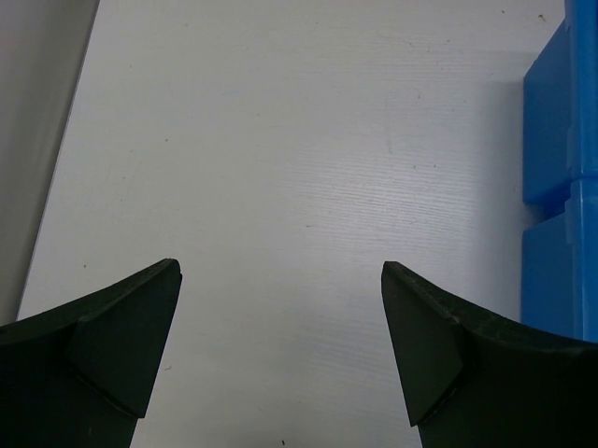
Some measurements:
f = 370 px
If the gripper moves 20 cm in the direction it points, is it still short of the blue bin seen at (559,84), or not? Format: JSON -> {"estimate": false}
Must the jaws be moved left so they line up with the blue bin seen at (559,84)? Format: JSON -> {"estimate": false}
